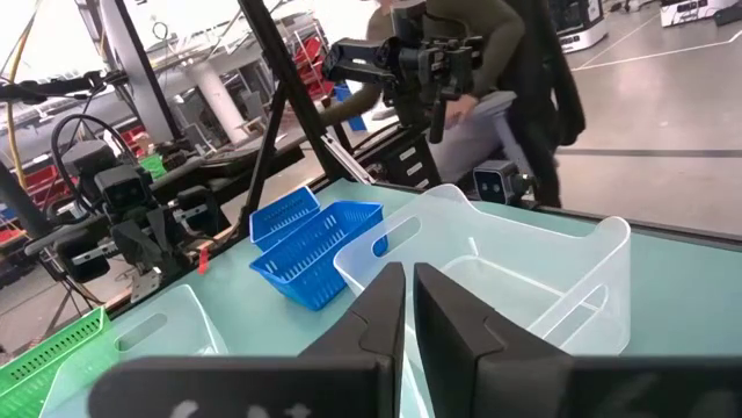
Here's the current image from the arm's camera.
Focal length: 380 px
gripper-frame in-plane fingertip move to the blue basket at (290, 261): 0.118 m left; 0.166 m down.
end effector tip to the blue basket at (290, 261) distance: 0.387 m.
